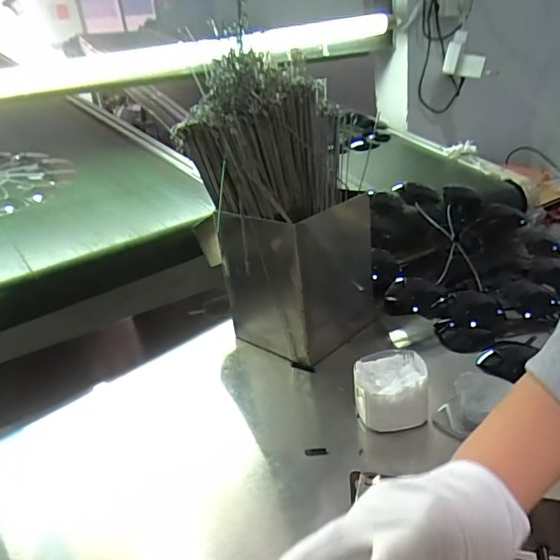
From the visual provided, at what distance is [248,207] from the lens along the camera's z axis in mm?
601

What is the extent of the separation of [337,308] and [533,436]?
0.378 m

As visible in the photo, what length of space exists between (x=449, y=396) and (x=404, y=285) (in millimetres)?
221

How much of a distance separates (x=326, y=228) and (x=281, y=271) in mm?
82

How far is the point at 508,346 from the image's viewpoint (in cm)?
63.9

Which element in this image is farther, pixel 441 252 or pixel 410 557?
pixel 441 252

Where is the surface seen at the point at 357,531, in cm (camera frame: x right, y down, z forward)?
(4.0, 13.2, 25.5)

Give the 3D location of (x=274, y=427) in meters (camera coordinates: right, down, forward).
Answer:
(-0.006, 0.168, 0.556)

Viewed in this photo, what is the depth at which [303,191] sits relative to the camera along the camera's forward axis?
63.2cm

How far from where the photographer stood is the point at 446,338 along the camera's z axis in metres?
0.681

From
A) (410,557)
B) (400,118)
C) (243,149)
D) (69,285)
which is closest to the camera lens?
(410,557)

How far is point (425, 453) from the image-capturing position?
520 mm

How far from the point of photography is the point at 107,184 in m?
0.960

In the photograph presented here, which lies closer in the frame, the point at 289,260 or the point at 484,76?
the point at 289,260

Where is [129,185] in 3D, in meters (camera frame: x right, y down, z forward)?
(-0.297, -0.186, 0.959)

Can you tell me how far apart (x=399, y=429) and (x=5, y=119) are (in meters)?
1.105

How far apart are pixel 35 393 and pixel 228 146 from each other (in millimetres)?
480

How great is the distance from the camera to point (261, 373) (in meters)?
0.648

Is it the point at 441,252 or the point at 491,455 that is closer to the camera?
the point at 491,455

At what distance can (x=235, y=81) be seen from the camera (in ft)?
1.870

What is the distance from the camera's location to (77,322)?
756mm

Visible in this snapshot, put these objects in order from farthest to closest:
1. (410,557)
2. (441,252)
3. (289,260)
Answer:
(441,252) > (289,260) > (410,557)

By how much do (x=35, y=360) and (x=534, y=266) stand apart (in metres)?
0.801
